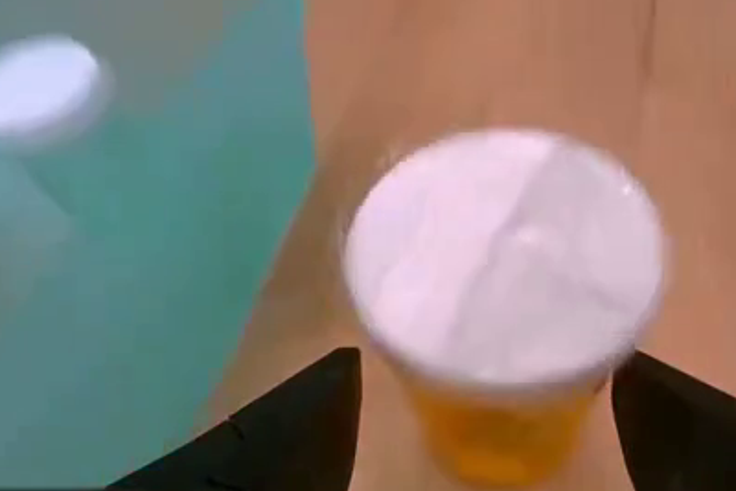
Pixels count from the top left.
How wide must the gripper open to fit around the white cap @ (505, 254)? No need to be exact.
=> 5 cm.
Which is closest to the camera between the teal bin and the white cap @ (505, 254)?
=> The white cap.
